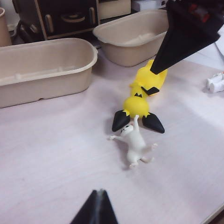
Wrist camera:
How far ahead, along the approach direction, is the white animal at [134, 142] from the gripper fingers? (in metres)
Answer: About 0.119 metres, forward only.
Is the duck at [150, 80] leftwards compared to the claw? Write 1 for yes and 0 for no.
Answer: 0
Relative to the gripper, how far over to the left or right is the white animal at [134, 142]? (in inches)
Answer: 0.9 inches to the right, roughly.
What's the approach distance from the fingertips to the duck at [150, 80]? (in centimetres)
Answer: 20.3 centimetres more.
